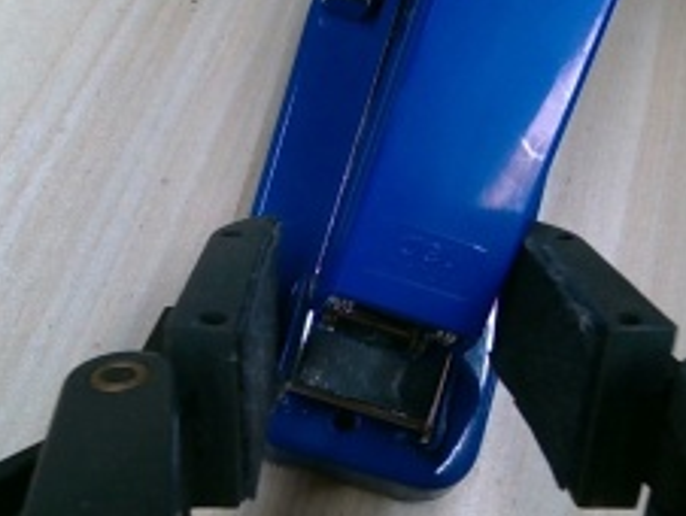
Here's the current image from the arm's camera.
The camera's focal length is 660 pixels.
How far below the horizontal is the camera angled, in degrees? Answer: 68 deg
